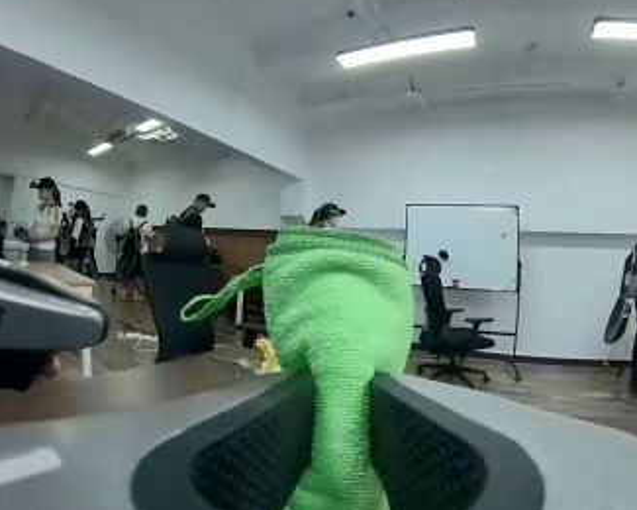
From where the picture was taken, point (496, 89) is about 104.0 in away.
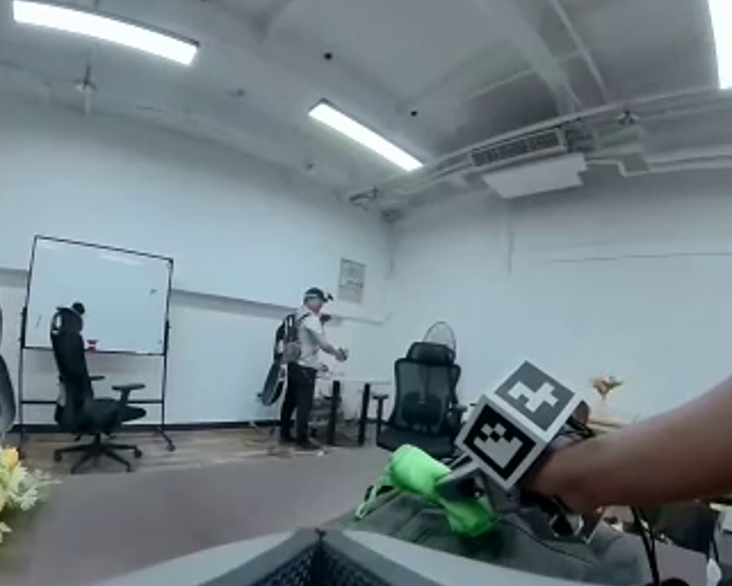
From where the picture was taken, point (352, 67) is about 107.9 in away.
